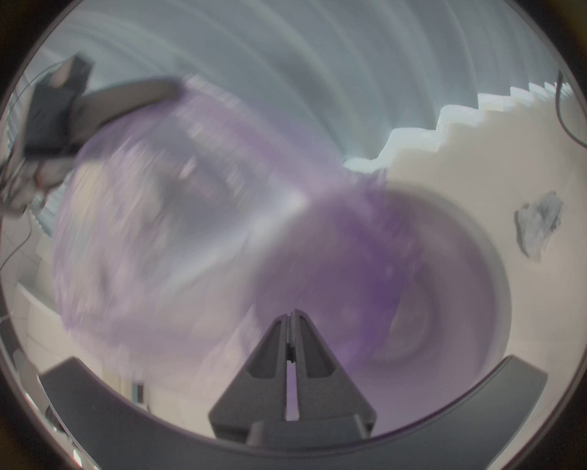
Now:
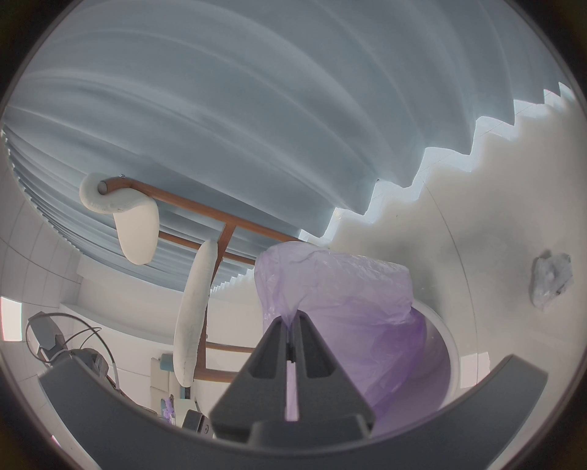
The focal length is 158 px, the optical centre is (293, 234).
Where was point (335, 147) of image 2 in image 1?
[305, 106]
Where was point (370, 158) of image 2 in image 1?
[339, 125]
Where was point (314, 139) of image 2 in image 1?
[284, 93]
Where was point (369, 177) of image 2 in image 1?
[338, 146]
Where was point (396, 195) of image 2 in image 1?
[365, 168]
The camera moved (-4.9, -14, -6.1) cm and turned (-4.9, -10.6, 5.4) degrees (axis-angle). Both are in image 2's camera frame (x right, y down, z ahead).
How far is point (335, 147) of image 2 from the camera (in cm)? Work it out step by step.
Same point in image 1: (305, 106)
Lens distortion: too large to triangulate
Depth by eye ≈ 35.6 cm
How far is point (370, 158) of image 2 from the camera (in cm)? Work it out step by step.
Same point in image 1: (339, 125)
Lens distortion: too large to triangulate
Depth by eye ≈ 38.3 cm
